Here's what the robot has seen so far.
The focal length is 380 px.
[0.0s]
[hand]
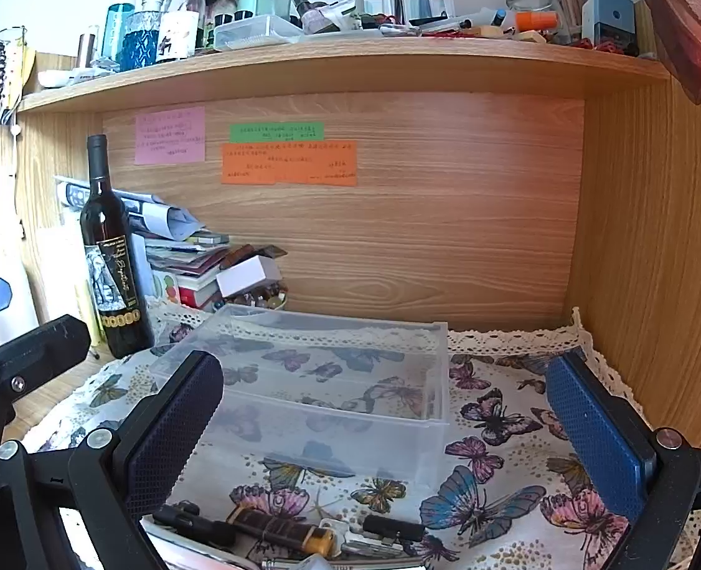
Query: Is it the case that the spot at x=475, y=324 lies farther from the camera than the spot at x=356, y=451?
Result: Yes
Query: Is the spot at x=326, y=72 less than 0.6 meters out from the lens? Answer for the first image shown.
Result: Yes
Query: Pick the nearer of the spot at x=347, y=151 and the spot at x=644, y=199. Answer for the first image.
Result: Should be the spot at x=644, y=199.
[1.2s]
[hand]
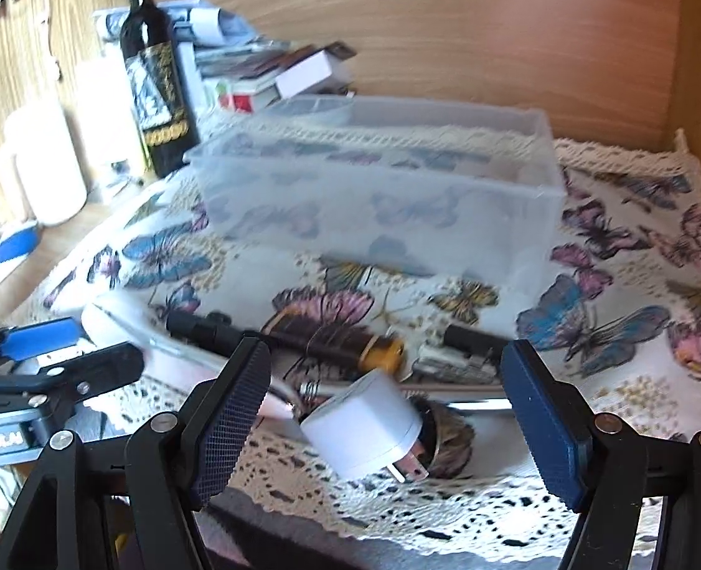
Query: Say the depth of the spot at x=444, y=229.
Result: Estimated at 0.215 meters.
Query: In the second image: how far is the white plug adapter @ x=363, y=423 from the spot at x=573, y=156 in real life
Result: That's roughly 0.371 meters.
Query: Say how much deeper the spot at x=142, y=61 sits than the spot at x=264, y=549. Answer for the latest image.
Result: About 0.199 meters further away.
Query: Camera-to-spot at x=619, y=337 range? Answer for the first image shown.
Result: 0.333 meters or so.
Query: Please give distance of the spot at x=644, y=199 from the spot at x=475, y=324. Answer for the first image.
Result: They're about 0.312 meters apart.
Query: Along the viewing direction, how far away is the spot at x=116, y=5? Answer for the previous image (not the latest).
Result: 0.360 meters from the camera.
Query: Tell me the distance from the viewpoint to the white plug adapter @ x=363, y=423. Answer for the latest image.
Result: About 0.127 meters.
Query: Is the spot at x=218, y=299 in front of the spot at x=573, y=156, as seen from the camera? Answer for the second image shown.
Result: Yes
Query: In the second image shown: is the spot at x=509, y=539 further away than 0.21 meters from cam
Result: No
